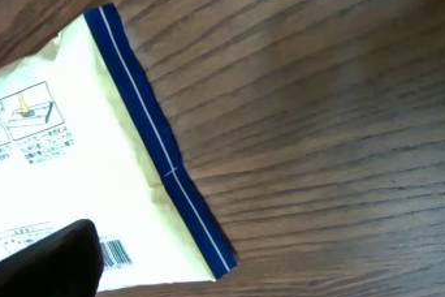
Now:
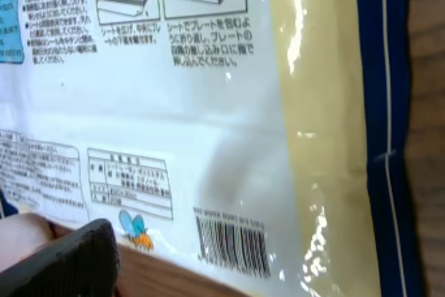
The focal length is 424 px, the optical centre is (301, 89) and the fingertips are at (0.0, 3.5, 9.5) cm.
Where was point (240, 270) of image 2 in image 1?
[115, 267]
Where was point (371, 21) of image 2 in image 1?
[135, 107]
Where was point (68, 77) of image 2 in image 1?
out of view
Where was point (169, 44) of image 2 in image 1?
[22, 154]
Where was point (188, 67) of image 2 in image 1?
[39, 163]
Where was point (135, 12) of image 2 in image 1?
out of view
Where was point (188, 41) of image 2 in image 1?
[33, 149]
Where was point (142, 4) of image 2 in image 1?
out of view
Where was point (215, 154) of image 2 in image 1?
[72, 206]
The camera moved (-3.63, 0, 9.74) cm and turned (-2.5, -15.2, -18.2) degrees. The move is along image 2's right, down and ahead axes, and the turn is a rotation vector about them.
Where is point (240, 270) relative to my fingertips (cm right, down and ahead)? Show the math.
Same point in image 1: (115, 267)
Lens distortion: small
Without the rotation = (115, 267) rotated by (2.5, 15.2, 18.2) degrees = (200, 188)
Disparity in y = 188 − 270 = -82 px
Pixels from centre = 188 − 89 = 99 px
Depth = (focal length × move down − pixels from centre × move ahead) / disparity = (424 × 0 − 99 × 9.74) / (-82) = (0 − 964.26) / (-82) = -964.26 / (-82) = 11.8 cm
Right of the camera = (x − centre x) × depth / focal length = (240 − 301) × 11.8 / 424 = -1.7 cm
Down from the camera = (y − centre y) × depth / focal length = (270 − 89) × 11.8 / 424 = 5.0 cm
From the fingertips = (right, down, depth) − fingertips = (-1.7, 5.0, 11.8) − (0.0, 3.5, 9.5) = (-1.7, 1.5, 2.3) cm
Would the fingertips close on that exact spot? no
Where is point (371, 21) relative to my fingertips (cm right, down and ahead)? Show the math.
Same point in image 1: (135, 107)
Lens distortion: small
Without the rotation = (135, 107) rotated by (2.5, 15.2, 18.2) degrees = (259, 56)
Disparity in x = 259 − 371 = -112 px
Pixels from centre = 259 − 301 = -42 px
Depth = (focal length × move right − pixels from centre × move ahead) / disparity = (424 × (-3.63) − (-42) × 9.74) / (-112) = (-1539.12 − (-409.08)) / (-112) = -1130.04 / (-112) = 10.1 cm
Right of the camera = (x − centre x) × depth / focal length = (371 − 301) × 10.1 / 424 = 1.7 cm
Down from the camera = (y − centre y) × depth / focal length = (21 − 89) × 10.1 / 424 = -1.6 cm
From the fingertips = (right, down, depth) − fingertips = (1.7, -1.6, 10.1) − (0.0, 3.5, 9.5) = (1.7, -5.1, 0.6) cm
Would the fingertips close on that exact spot? no
